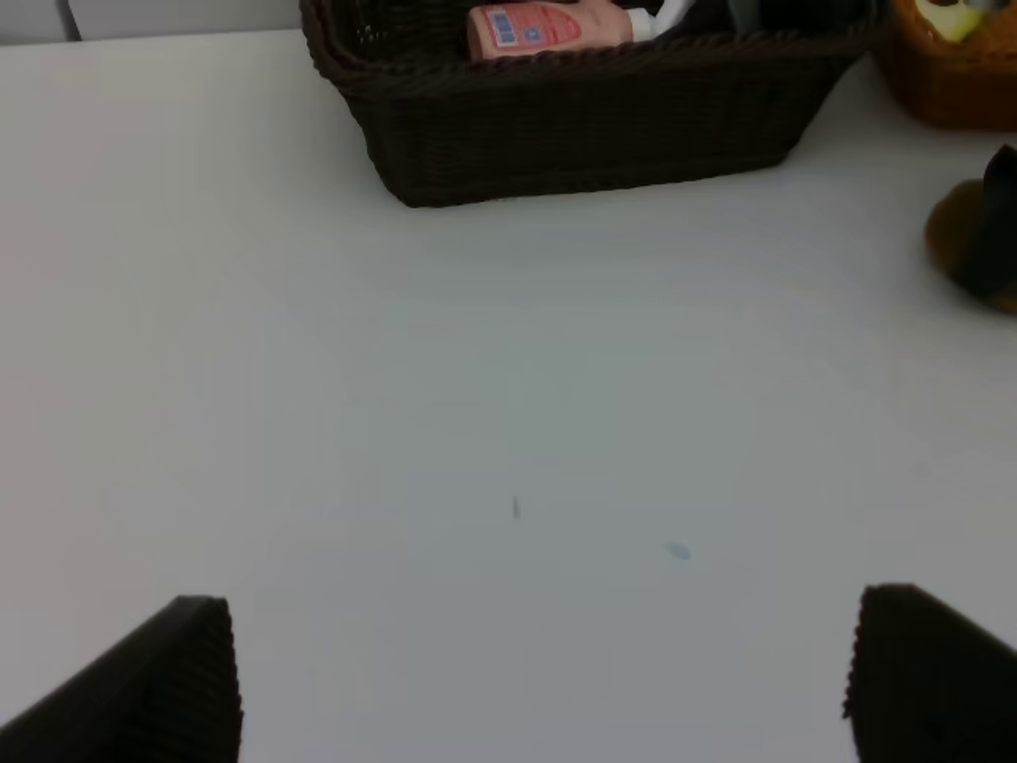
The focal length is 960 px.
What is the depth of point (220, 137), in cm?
57.3
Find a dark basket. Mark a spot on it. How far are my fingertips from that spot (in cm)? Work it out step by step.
Where the fingertips would meet: at (543, 622), depth ≈ 12.4 cm
Dark basket: at (588, 134), depth ≈ 51.2 cm
Ahead = object depth − fingertip depth = 51.2 − 12.4 = 38.8 cm
Right of the fingertips ≈ 3.5 cm
Down from the fingertips ≈ -16.5 cm
Straight-line distance = √(ahead² + right² + down²) = √(38.8² + 3.5² + (-16.5)²) = 42.3 cm
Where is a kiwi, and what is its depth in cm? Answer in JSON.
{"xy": [957, 237], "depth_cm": 50.6}
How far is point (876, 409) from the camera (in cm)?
46.9
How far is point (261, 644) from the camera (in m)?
0.385
